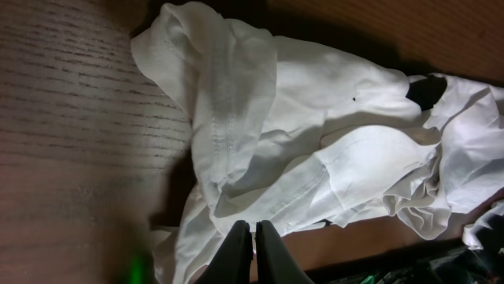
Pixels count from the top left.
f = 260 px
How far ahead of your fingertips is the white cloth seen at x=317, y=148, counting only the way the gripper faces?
0.075 meters from the fingertips.
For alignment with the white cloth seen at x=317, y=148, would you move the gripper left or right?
Right, no doubt.
